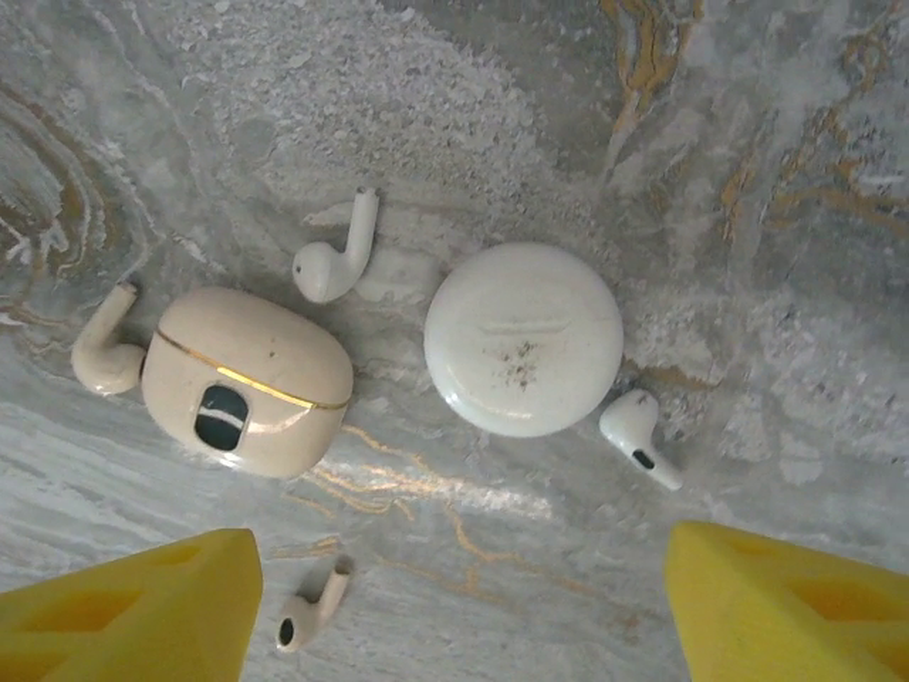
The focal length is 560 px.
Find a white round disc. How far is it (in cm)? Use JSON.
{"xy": [521, 337], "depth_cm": 13.2}
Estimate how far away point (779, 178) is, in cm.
13.6
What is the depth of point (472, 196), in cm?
14.4
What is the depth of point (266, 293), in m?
0.156
